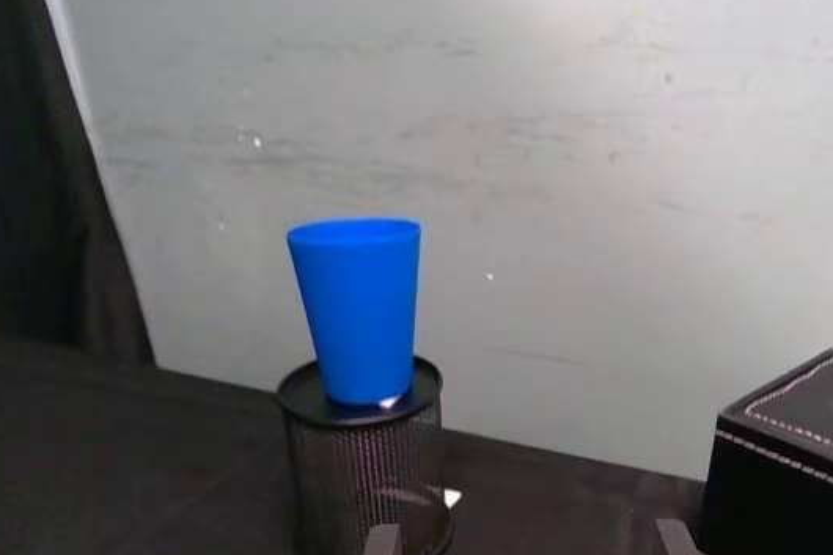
1. I need the length of the blue cup.
0.096 m
2. Not the length, the width: how wide is the blue cup?
0.050 m
